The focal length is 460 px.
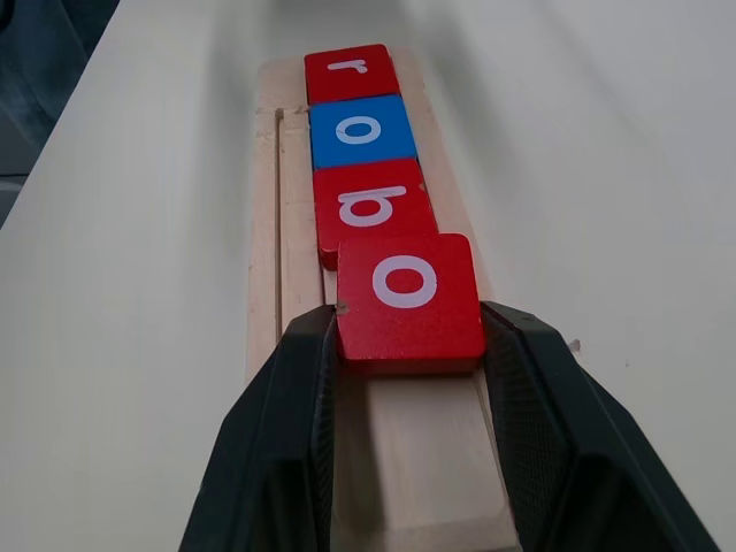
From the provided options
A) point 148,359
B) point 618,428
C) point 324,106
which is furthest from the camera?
point 324,106

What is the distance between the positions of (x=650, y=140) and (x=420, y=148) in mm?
84

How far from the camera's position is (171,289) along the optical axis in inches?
5.23

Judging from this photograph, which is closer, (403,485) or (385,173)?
(403,485)

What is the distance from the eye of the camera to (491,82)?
0.18 metres

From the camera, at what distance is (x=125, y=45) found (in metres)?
0.21

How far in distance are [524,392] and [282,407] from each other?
0.125ft

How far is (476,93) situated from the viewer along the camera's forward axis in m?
0.18

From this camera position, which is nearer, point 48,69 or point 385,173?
point 385,173

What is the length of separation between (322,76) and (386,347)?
0.11 m

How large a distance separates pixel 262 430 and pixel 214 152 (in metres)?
0.13

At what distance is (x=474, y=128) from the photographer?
0.17m

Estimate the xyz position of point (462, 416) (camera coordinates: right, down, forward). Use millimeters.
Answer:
(22, 31, 100)

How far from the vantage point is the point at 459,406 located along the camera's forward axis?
101 millimetres

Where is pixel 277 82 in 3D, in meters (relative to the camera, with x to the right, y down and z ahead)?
(-0.032, -0.073, 0.170)

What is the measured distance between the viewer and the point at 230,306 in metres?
0.13

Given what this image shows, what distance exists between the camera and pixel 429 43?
0.643ft

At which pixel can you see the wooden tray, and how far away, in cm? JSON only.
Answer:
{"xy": [414, 460], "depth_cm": 9.5}
